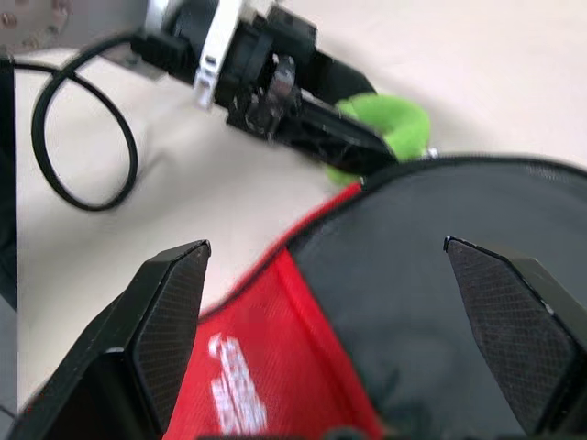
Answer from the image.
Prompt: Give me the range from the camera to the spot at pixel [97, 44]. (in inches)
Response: Its depth is about 6.8 inches.

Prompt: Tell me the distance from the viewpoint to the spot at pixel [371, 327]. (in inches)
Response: 6.3 inches.

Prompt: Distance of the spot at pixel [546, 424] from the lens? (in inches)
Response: Somewhere near 2.6 inches.

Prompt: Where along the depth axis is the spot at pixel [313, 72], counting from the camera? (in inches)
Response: It's 9.0 inches away.

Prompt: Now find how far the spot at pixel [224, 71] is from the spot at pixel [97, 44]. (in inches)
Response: Somewhere around 2.4 inches.

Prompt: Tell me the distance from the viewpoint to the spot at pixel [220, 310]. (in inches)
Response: It's 6.6 inches away.

